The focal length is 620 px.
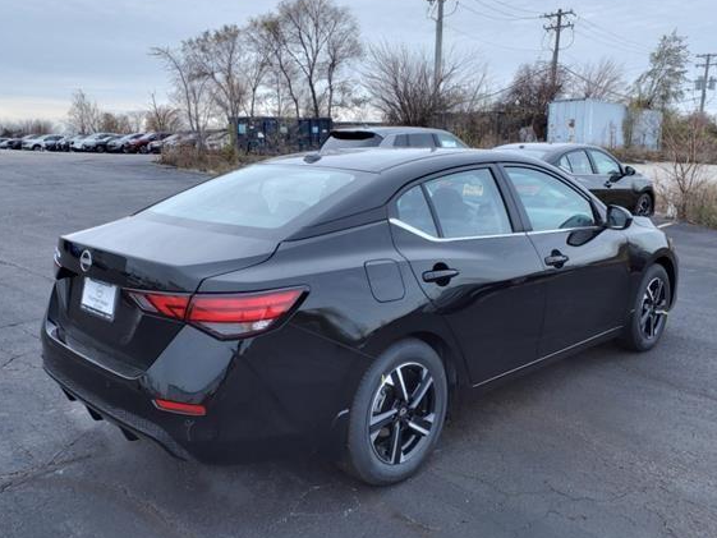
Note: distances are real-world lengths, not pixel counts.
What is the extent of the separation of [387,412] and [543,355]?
128 cm

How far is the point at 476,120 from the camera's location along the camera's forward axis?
30.2 m

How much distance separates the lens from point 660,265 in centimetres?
482

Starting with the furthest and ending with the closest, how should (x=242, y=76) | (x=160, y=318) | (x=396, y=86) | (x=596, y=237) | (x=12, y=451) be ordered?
(x=242, y=76) → (x=396, y=86) → (x=596, y=237) → (x=12, y=451) → (x=160, y=318)

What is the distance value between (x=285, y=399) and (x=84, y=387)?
101 cm

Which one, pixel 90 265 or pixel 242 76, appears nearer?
pixel 90 265

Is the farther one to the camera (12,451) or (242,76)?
(242,76)

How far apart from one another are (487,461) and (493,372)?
1.58ft

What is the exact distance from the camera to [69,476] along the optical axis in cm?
312

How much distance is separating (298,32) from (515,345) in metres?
50.8

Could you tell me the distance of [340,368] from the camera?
264cm

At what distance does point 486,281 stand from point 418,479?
3.48 feet

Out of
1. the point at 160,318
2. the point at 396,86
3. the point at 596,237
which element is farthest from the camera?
the point at 396,86

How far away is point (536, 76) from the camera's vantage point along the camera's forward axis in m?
39.0

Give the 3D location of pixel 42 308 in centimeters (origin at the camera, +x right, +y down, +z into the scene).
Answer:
(-304, 38, 598)

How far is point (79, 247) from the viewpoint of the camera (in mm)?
2916

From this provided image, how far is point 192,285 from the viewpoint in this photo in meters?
2.42

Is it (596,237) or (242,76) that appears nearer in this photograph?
(596,237)

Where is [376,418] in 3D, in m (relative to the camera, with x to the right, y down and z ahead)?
(0.08, 0.69, 2.87)

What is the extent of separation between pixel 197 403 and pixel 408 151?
6.62ft

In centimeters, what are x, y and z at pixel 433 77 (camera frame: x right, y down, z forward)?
(358, -911, 2940)

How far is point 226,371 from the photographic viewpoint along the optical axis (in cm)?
239

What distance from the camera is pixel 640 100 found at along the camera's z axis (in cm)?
4275
